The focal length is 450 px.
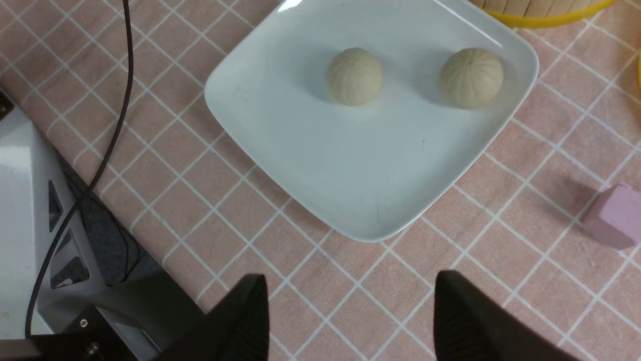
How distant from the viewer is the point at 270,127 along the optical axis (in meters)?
0.432

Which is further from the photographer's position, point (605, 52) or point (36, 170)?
point (36, 170)

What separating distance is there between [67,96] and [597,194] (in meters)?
0.517

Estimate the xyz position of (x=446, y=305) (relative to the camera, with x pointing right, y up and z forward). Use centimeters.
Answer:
(2.7, -2.7, 10.4)

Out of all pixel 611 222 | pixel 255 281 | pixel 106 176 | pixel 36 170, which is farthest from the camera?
pixel 36 170

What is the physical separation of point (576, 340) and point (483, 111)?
0.200m

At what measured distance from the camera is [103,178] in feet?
1.468

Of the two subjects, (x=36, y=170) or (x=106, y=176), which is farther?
(x=36, y=170)

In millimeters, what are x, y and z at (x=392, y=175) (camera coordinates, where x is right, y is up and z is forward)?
(55, 12, 403)

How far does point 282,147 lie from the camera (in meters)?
0.425

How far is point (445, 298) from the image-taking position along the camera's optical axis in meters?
0.105

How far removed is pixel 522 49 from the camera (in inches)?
15.66

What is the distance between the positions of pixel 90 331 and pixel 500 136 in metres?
0.386

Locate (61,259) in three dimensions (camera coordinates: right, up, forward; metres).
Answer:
(-0.340, -0.089, 0.577)

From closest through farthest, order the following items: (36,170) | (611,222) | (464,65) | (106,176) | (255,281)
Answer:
(255,281) < (611,222) < (464,65) < (106,176) < (36,170)

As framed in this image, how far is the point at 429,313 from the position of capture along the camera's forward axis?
0.370 metres

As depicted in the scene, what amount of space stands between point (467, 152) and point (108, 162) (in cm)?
34.3

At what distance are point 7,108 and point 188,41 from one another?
0.212 metres

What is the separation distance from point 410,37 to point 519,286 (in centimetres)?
24.5

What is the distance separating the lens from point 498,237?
37.9 cm

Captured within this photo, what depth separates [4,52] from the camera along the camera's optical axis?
508 millimetres

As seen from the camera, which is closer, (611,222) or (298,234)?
(611,222)

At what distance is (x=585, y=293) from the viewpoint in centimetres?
35.7
